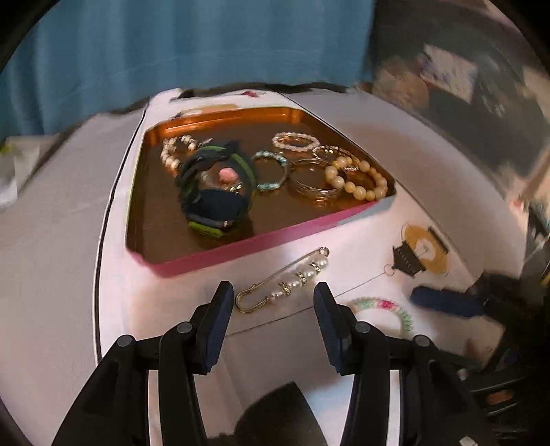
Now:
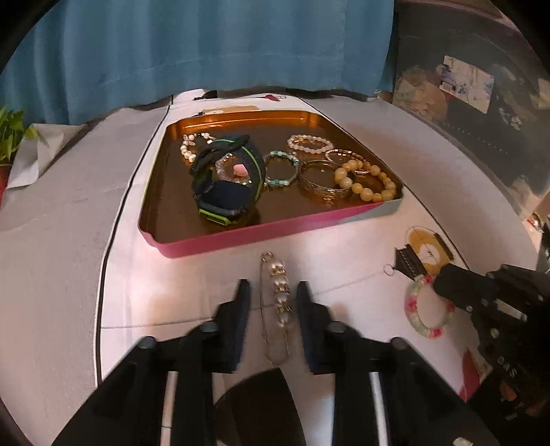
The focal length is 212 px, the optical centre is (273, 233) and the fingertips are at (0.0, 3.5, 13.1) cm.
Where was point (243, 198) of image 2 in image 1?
[235, 207]
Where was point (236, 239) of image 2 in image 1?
[232, 252]
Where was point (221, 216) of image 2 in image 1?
[213, 228]
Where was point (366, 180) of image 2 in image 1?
[356, 176]
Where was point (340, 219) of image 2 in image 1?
[336, 221]
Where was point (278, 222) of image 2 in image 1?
[275, 231]
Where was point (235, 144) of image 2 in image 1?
[225, 153]
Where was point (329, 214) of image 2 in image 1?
[325, 217]
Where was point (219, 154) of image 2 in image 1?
[208, 163]
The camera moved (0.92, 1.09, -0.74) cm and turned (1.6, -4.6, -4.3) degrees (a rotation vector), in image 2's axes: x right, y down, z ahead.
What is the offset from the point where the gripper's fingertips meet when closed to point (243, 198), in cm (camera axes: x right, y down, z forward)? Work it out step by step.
In image 1: (235, 207)
Lens distortion: small
With the camera's turn undone = (235, 207) rotated by (-1.6, 4.6, 4.3) degrees = (254, 211)
Shift in y = 211 - 198 = 13 px
Pixels from centre = 211 - 233 = -22 px
Depth = (focal length · move down - pixels from centre · move ahead) / shift = (212 · 1.09 - (-22) · (-0.74)) / 13 = (231.08 - 16.28) / 13 = 214.8 / 13 = 16.5 cm
Right of the camera = (x - centre x) · depth / focal length = (243 - 273) · 16.5 / 212 = -2.3 cm
Down from the camera = (y - centre y) · depth / focal length = (198 - 233) · 16.5 / 212 = -2.7 cm
Offset = (right, down, depth) - fingertips = (-2.3, -2.7, 16.5) - (0.0, 3.5, 13.1) = (-2.3, -6.2, 3.4) cm
Would the fingertips close on that exact spot? no
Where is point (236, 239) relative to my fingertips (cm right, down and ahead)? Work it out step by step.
In image 1: (232, 252)
Lens distortion: small
With the camera's turn undone = (232, 252) rotated by (-1.6, 4.6, 4.3) degrees = (248, 255)
Shift in y = 255 - 239 = 16 px
Pixels from centre = 255 - 233 = 22 px
Depth = (focal length · move down - pixels from centre · move ahead) / shift = (212 · 1.09 - 22 · (-0.74)) / 16 = (231.08 - (-16.28)) / 16 = 247.36 / 16 = 15.5 cm
Right of the camera = (x - centre x) · depth / focal length = (236 - 273) · 15.5 / 212 = -2.7 cm
Down from the camera = (y - centre y) · depth / focal length = (239 - 233) · 15.5 / 212 = 0.4 cm
Offset = (right, down, depth) - fingertips = (-2.7, 0.4, 15.5) - (0.0, 3.5, 13.1) = (-2.7, -3.1, 2.4) cm
Would the fingertips close on that exact spot? no
